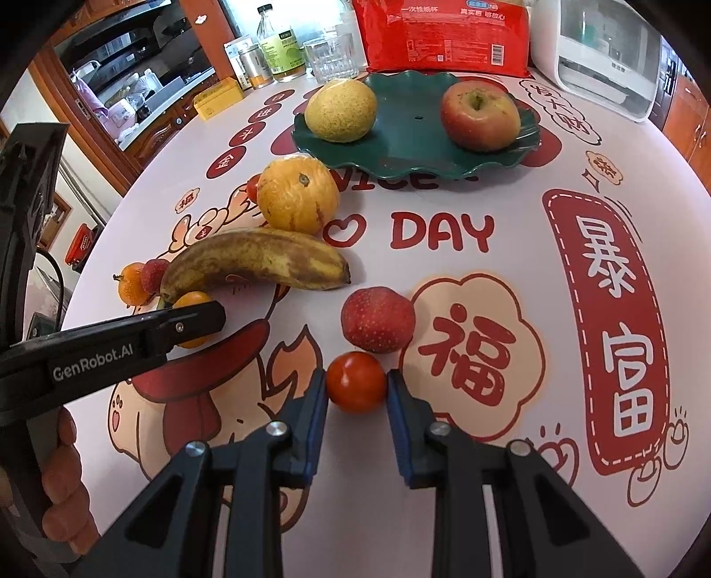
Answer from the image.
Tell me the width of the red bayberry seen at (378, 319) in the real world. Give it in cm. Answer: About 3.4 centimetres across.
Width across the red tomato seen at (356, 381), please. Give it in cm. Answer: It measures about 2.6 centimetres.
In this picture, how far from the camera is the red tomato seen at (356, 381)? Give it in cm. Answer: Around 10.9 centimetres.
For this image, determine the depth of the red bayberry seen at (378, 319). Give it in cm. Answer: Close to 11.5 centimetres.
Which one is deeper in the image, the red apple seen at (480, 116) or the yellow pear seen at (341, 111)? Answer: I think the yellow pear.
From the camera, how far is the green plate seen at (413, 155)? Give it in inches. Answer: 7.7 inches from the camera.
